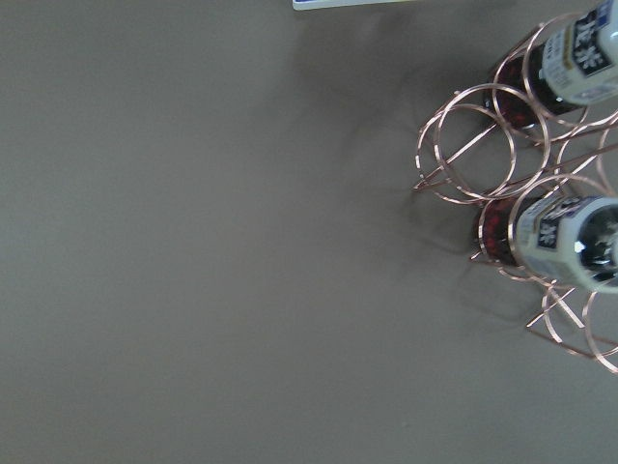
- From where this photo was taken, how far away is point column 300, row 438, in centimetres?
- It's about 48.1 cm away.
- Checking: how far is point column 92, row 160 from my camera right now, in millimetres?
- The camera is 468 mm from point column 92, row 160.
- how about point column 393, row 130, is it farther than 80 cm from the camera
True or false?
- False
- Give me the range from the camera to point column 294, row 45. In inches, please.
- Roughly 18.9 in.
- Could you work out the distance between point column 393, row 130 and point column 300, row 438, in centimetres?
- About 34.6 cm, straight-line.
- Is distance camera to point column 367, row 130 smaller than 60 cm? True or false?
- True
